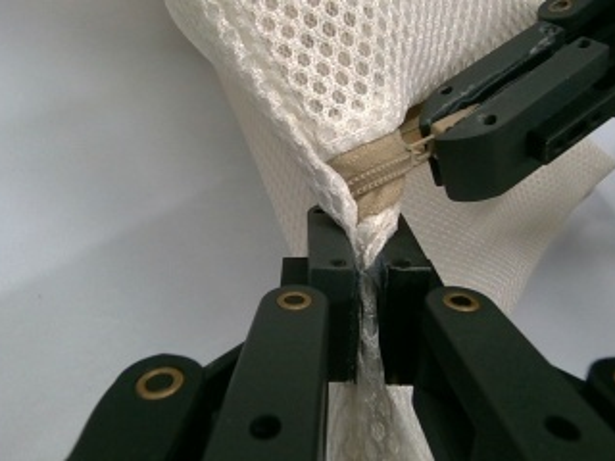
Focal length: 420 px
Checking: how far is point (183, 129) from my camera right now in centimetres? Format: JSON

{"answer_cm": 18}

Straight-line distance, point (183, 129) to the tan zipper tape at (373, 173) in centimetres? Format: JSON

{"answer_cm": 11}

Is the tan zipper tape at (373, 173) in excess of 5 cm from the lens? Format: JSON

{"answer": true}

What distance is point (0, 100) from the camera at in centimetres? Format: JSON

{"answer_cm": 15}

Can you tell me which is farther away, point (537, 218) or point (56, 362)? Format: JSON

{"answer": "point (537, 218)"}

